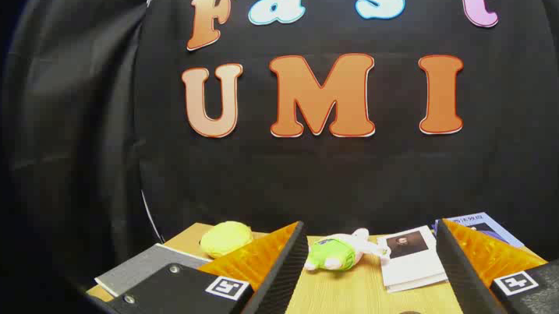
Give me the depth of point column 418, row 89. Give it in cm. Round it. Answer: about 71cm
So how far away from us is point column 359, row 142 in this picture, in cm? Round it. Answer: about 81cm
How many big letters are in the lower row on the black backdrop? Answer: Three letters
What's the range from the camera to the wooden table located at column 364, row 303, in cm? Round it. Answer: about 46cm
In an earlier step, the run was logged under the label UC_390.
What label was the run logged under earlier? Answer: The run was logged under the label UC_390.
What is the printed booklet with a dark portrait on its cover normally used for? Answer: It is normally used for reading.
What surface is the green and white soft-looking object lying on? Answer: A light wooden table
